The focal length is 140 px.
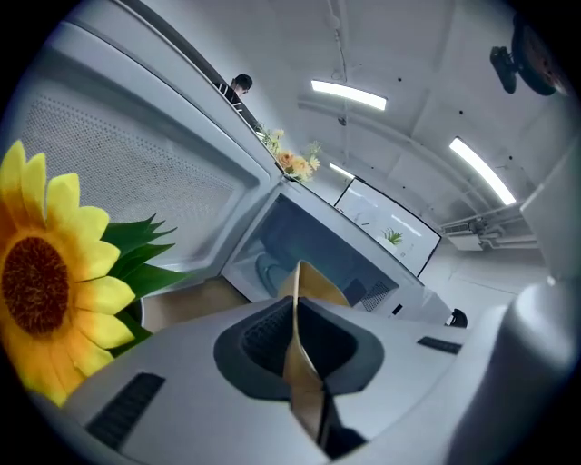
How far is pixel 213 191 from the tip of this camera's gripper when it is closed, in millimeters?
146

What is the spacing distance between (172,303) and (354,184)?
173.3 centimetres

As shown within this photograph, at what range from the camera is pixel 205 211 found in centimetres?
15.3

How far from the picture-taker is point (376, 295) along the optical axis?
245mm

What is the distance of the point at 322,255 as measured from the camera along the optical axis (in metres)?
0.47

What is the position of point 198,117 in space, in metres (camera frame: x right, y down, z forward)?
(-0.071, -0.087, 0.073)

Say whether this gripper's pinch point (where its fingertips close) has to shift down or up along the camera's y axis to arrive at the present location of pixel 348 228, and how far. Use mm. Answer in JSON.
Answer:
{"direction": "up", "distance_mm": 59}

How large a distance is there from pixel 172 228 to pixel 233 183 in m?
0.09

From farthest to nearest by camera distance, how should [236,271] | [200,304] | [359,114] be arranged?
[359,114], [236,271], [200,304]

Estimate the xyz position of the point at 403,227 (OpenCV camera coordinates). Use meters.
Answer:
(1.180, -0.048, 1.220)

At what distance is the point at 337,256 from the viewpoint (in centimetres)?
46.1

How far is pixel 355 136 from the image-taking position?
9.308 ft

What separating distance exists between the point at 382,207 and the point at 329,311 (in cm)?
160.8

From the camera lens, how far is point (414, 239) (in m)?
1.16

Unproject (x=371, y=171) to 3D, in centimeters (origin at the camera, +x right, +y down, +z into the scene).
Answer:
(241.7, -185.1, 362.4)

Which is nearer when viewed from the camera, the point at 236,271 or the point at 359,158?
the point at 236,271

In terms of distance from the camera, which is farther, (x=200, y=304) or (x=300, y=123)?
(x=300, y=123)

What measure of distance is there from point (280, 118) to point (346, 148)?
6.496ft

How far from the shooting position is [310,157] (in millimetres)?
289

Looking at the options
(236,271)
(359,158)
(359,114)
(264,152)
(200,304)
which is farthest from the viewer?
(359,158)

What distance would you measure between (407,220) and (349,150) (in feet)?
10.56

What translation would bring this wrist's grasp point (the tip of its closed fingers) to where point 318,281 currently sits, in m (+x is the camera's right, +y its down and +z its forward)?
(0.031, 0.021, 0.086)

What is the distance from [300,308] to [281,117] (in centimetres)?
398.3

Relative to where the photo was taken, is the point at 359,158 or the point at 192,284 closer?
the point at 192,284

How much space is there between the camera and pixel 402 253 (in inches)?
46.71

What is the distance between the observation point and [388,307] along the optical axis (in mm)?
203

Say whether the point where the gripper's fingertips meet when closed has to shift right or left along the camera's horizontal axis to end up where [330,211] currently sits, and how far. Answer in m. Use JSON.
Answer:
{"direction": "right", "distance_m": 0.056}
